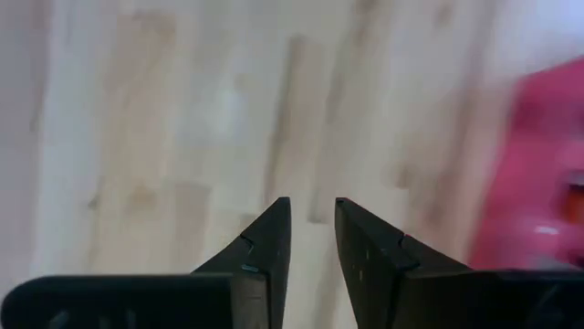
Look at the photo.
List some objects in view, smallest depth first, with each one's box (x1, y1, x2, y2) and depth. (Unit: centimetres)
1. orange object: [563, 186, 584, 224], 28.0 cm
2. pink tray: [470, 58, 584, 269], 29.3 cm

